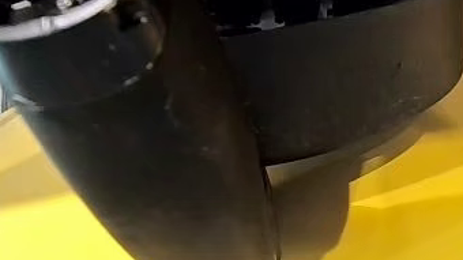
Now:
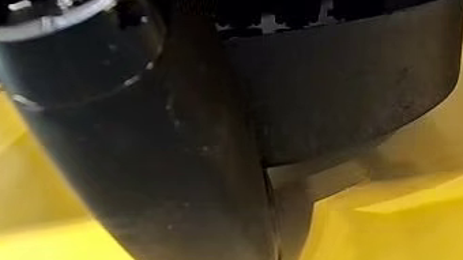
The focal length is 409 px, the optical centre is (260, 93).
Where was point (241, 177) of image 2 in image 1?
on the gripper
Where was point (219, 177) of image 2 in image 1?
on the gripper
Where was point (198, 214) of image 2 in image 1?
on the gripper
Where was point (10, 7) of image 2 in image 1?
on the gripper
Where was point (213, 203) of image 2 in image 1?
on the gripper
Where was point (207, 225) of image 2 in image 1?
on the gripper
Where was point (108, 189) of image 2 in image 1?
on the gripper
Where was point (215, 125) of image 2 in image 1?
on the gripper
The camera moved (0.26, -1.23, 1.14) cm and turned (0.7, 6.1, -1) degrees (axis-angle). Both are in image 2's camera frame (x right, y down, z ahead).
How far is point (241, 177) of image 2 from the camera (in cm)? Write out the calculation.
Match in image 1: it moves with the camera, so can't triangulate
Depth: about 6.9 cm
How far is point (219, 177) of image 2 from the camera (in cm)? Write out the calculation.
Match in image 1: it moves with the camera, so can't triangulate
Depth: about 6.5 cm
